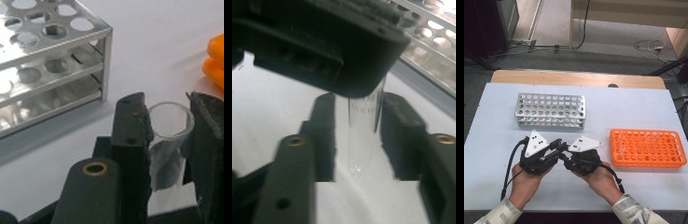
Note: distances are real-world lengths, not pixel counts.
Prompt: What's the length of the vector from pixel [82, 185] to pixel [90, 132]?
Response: 19.5 cm

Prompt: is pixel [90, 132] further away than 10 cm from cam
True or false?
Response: true

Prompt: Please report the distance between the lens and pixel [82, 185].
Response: 6.8 cm

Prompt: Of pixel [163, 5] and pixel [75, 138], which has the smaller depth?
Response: pixel [75, 138]

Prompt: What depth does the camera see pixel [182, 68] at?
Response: 33.2 cm

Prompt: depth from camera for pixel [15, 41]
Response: 21.8 cm

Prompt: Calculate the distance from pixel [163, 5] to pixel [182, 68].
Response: 14.0 cm

